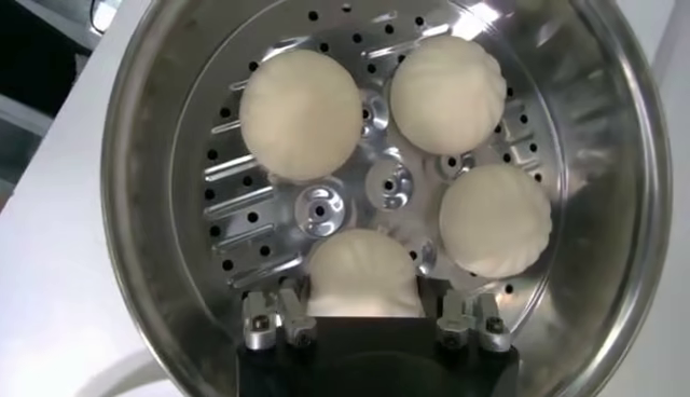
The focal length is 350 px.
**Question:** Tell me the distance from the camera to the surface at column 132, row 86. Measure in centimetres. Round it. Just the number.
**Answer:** 15

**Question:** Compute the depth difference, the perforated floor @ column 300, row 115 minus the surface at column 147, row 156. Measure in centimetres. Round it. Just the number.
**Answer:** 3

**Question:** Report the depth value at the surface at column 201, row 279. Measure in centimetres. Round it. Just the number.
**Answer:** 21

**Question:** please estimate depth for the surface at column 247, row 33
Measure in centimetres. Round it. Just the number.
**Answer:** 22

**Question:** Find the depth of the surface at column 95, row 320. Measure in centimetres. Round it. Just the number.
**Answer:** 34

